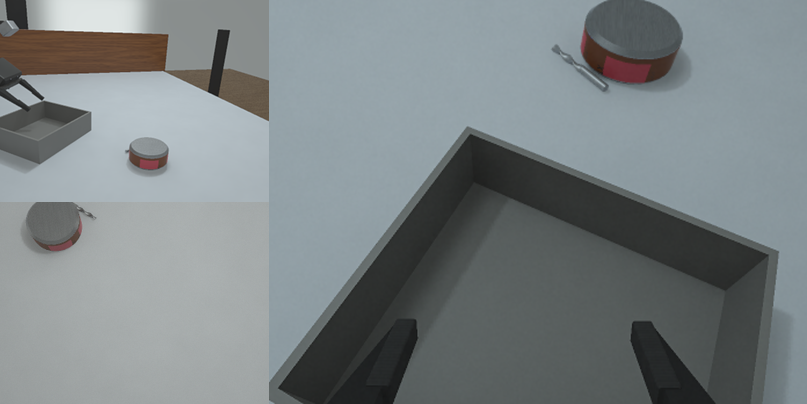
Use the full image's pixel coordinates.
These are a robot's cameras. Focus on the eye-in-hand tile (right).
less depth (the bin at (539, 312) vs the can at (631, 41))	The bin.
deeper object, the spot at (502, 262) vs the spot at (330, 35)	The spot at (330, 35).
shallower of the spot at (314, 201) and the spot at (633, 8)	The spot at (314, 201).
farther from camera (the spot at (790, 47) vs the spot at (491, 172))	The spot at (790, 47).
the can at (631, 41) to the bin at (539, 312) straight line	229 millimetres.
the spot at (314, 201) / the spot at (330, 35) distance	180 millimetres.
